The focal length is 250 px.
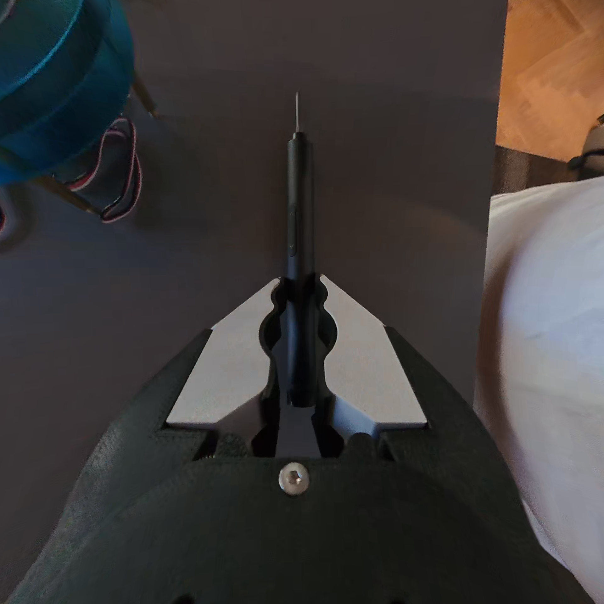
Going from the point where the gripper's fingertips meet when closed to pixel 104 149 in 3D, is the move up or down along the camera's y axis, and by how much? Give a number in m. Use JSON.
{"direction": "up", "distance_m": 0.077}

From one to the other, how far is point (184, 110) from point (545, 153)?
2.119 meters

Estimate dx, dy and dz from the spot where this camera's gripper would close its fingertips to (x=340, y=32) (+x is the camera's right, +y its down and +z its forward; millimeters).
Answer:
(27, -174, 25)

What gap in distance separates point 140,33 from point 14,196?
128mm

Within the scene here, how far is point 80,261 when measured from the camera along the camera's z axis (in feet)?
0.477

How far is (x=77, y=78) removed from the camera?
3.57 inches

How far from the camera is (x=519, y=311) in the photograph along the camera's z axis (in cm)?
17.0

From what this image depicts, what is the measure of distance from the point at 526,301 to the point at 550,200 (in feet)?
0.238

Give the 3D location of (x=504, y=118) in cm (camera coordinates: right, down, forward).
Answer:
(116.7, -105.6, 145.8)

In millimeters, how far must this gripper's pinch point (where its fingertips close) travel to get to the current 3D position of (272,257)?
23

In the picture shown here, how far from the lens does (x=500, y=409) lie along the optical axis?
0.172 meters

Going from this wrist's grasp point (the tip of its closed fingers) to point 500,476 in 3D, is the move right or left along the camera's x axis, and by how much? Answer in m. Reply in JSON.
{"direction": "right", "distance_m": 0.043}

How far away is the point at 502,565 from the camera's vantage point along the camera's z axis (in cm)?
4.0

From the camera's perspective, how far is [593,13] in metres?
1.594

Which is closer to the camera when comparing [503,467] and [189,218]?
[503,467]

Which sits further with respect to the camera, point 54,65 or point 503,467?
point 54,65

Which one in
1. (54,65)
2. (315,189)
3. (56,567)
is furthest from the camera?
(315,189)

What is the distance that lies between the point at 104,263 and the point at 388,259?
17.2 cm

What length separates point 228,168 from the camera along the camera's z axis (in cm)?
16.0

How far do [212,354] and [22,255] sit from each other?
0.147 metres

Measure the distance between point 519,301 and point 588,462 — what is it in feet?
0.306

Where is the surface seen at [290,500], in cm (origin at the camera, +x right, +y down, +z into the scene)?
(-0.2, 3.7, 4.8)

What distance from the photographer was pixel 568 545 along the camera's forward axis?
5.69 inches

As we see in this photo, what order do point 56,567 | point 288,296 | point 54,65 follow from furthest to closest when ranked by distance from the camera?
1. point 288,296
2. point 54,65
3. point 56,567

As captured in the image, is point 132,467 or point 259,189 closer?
point 132,467

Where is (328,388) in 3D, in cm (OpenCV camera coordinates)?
(0.8, 2.5, 7.2)

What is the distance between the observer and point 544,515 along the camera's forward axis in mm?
153
